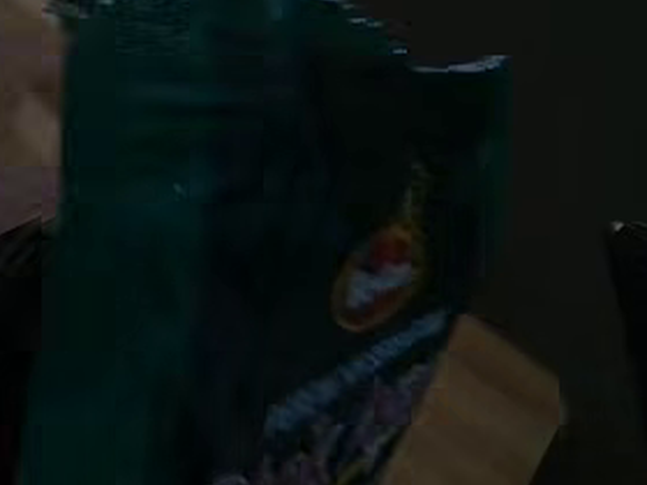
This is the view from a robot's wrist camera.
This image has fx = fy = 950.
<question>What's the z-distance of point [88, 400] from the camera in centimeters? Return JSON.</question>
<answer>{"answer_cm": 7.7}</answer>
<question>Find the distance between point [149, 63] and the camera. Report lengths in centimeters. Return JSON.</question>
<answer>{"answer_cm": 7.0}</answer>
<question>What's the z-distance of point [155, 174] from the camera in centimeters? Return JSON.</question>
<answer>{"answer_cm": 7.3}</answer>
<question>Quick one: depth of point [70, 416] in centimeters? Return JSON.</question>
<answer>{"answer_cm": 7.8}</answer>
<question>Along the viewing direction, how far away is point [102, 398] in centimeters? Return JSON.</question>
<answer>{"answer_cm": 7.7}</answer>
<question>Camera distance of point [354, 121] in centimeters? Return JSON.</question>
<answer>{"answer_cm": 9.2}</answer>
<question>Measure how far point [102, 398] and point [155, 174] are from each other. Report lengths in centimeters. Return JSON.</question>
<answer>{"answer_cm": 1.9}</answer>
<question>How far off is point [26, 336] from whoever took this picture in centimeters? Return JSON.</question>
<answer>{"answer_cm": 8.4}</answer>
